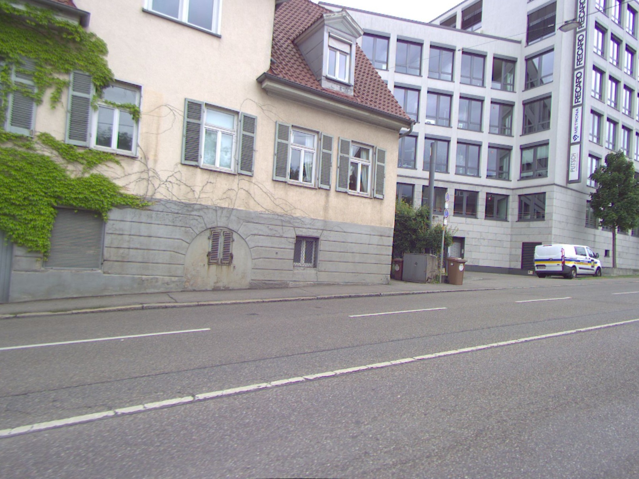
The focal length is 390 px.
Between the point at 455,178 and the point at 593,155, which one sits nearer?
the point at 455,178

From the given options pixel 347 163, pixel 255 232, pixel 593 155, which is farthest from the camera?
pixel 593 155

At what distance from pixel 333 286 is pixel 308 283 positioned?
84 cm

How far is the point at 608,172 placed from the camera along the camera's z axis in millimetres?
29164

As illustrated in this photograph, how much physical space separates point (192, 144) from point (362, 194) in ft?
20.5

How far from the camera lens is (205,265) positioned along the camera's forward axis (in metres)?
11.3

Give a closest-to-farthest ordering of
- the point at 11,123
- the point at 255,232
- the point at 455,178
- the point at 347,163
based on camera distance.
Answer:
the point at 11,123 < the point at 255,232 < the point at 347,163 < the point at 455,178

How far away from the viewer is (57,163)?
9.21 m

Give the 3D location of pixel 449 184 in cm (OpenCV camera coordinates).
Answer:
(988, -407, 3055)

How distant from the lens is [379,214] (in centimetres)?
1485

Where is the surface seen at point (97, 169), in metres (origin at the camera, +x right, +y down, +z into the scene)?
(-5.59, -1.71, 9.68)

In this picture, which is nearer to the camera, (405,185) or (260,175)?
(260,175)

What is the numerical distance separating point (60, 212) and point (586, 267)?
27561mm

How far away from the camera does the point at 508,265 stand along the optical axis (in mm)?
31514

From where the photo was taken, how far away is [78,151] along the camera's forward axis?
9.44m

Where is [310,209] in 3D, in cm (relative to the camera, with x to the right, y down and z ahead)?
(-33, -96, 1316)

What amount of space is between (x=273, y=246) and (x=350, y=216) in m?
3.19

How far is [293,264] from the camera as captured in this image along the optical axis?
12.9 meters

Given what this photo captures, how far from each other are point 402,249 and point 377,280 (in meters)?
2.88

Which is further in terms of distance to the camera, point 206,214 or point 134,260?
point 206,214

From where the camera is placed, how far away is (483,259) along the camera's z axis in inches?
1230

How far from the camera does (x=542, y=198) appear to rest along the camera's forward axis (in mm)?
29688

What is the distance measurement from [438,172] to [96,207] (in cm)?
2571
